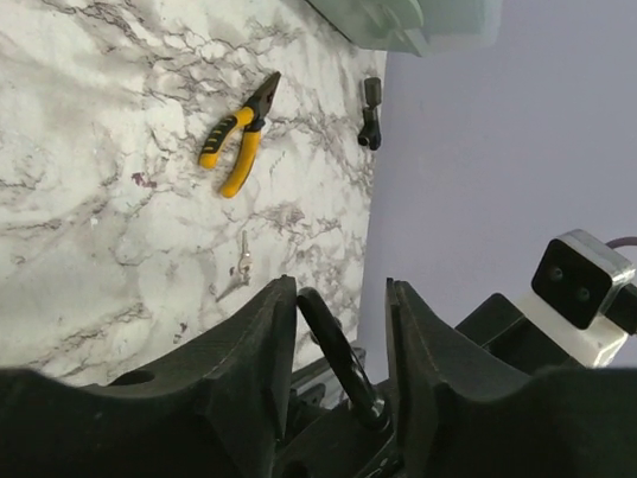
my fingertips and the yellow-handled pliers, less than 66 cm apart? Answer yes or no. yes
